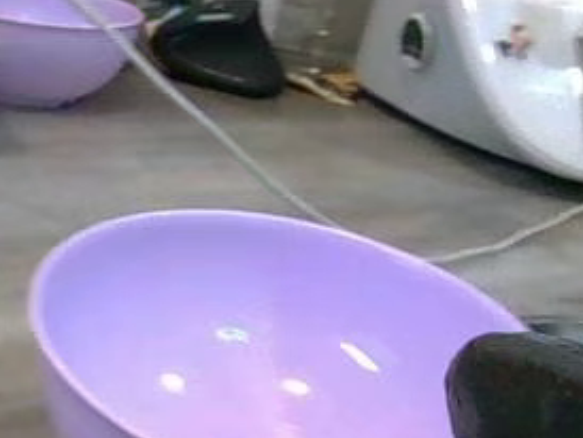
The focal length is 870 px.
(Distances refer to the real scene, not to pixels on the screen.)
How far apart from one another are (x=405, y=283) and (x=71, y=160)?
0.872 ft

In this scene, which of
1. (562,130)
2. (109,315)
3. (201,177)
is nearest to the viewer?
(109,315)

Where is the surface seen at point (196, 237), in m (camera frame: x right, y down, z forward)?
(-0.031, 0.006, 0.285)

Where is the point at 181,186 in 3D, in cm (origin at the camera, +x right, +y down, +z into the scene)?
(-6.2, -1.8, 48.8)

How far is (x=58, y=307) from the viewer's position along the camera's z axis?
228 millimetres

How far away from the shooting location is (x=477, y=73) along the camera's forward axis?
0.597 meters

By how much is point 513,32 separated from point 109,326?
17.21 inches

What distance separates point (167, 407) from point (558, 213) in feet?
1.279

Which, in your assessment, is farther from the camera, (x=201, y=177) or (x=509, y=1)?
(x=509, y=1)

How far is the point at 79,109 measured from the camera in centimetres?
58.4

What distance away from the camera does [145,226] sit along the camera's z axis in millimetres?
273

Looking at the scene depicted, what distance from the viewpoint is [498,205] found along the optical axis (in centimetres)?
58.0

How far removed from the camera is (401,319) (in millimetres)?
286

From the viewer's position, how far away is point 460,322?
275 mm

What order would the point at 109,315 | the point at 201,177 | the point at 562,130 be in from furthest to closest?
the point at 562,130 → the point at 201,177 → the point at 109,315

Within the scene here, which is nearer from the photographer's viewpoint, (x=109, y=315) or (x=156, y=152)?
(x=109, y=315)

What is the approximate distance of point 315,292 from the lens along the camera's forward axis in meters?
0.294

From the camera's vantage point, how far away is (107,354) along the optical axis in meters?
0.247

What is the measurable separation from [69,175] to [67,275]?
9.55 inches

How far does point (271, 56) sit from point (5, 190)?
32.7cm

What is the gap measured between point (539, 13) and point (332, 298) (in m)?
0.399

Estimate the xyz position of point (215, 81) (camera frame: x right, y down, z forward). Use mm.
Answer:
(-60, -107, 689)
